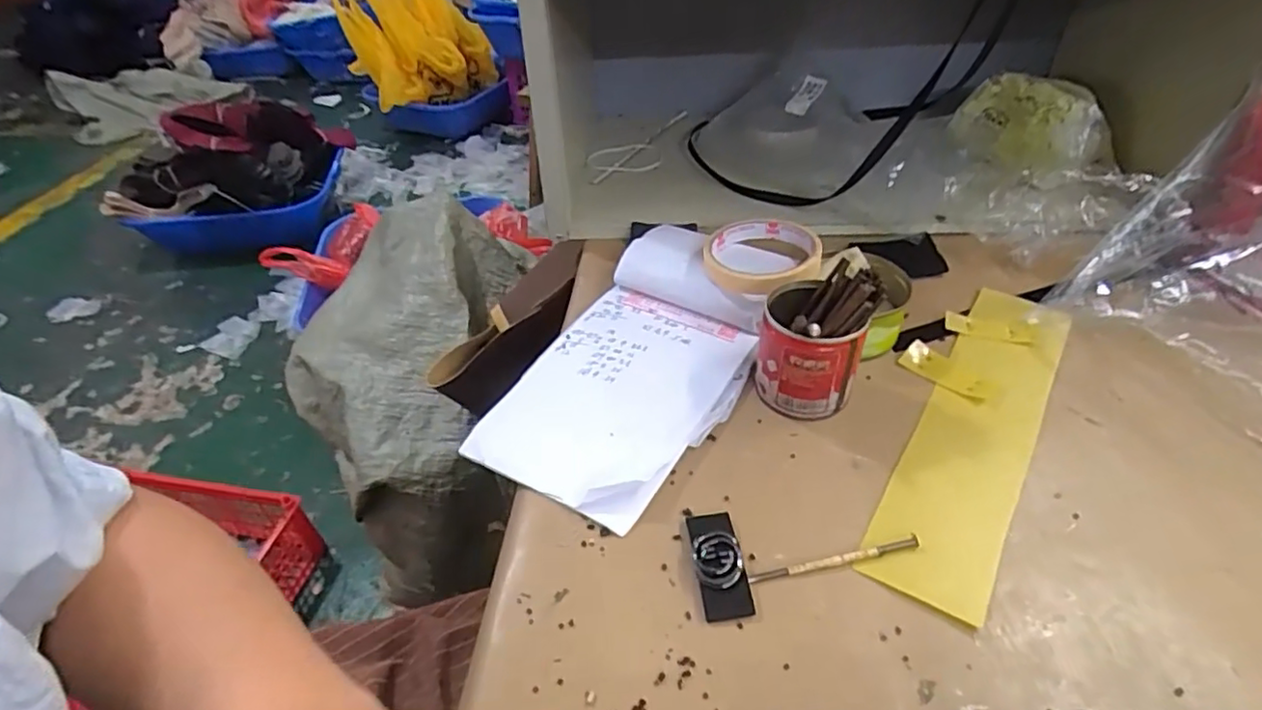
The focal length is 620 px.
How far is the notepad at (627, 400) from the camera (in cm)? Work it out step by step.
Edge pixels: (702, 235), (497, 472)
Actual span ≈ 22.2 cm
Apparent span = √((702 − 497)² + (472 − 235)²) = 313 px
Distance = focal length × actual span ÷ apparent span = 620 × 22.2 ÷ 313 = 44.0 cm
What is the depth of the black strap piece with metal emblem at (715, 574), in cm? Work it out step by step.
Edge pixels: (705, 514), (731, 620)
Actual span ≈ 5.9 cm
Apparent span = √((731 − 705)² + (620 − 514)²) = 109 px
Distance = focal length × actual span ÷ apparent span = 620 × 5.9 ÷ 109 = 33.6 cm
